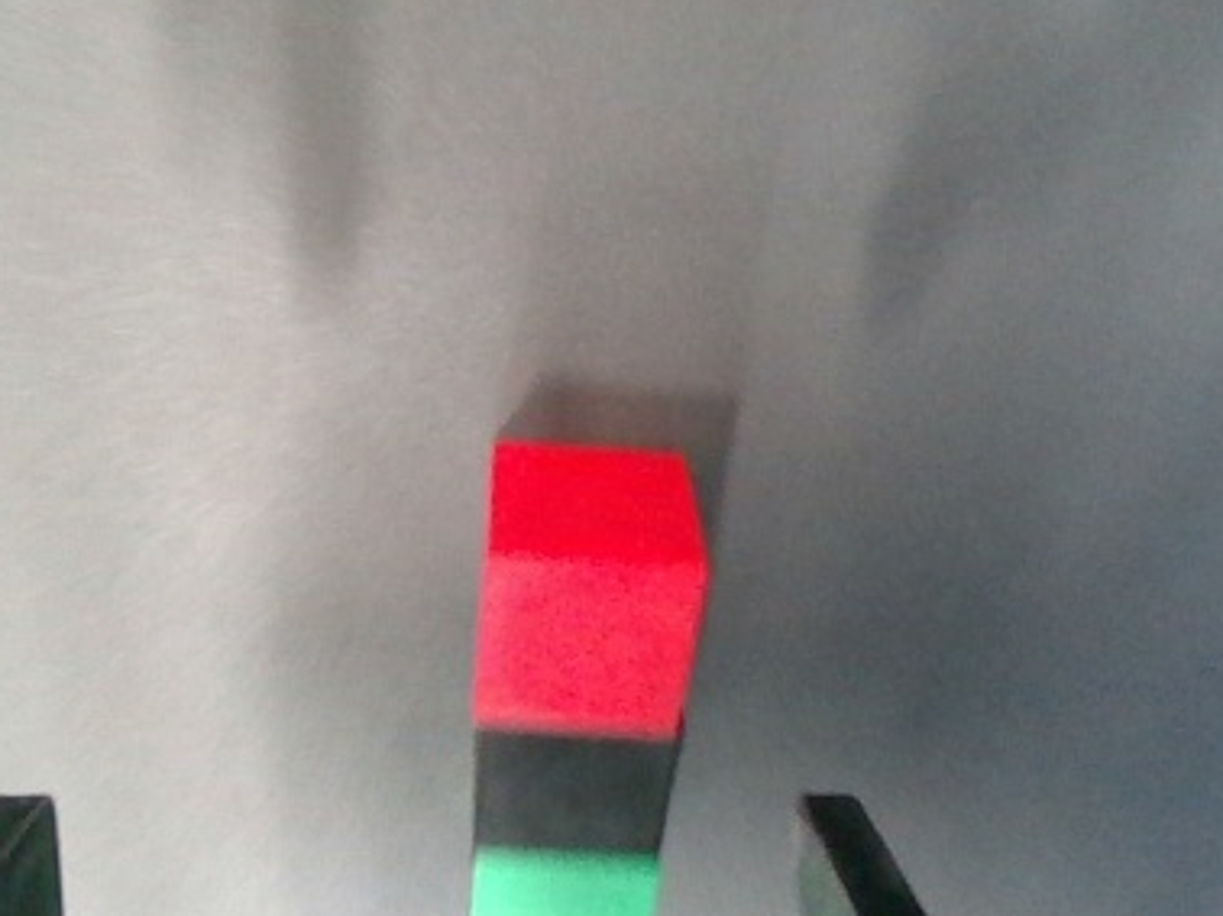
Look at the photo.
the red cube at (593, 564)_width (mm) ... 34
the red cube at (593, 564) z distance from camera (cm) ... 19
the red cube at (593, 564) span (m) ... 0.05
